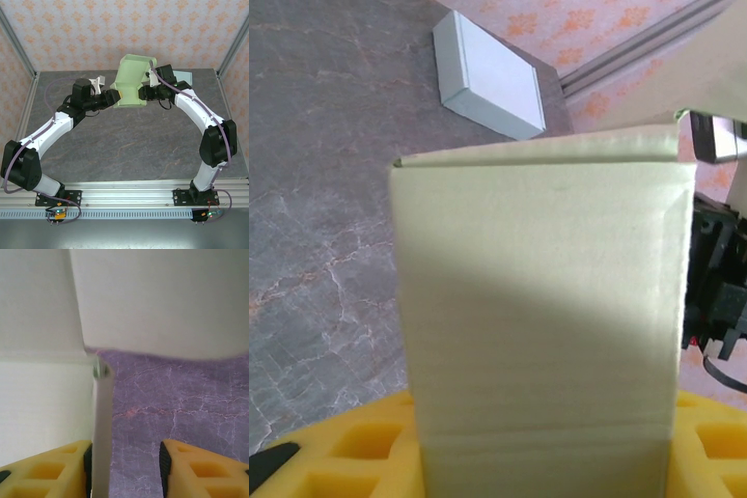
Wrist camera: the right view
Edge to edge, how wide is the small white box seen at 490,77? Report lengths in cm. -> Close to 17.3cm.
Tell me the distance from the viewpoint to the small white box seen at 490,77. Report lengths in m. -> 0.483m, roughly.
